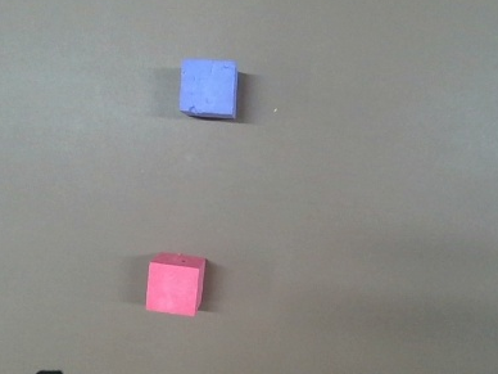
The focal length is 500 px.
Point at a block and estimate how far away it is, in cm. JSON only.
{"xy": [175, 274], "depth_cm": 58.8}
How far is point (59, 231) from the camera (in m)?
0.649
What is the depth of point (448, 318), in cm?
64.0
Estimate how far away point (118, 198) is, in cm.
64.1
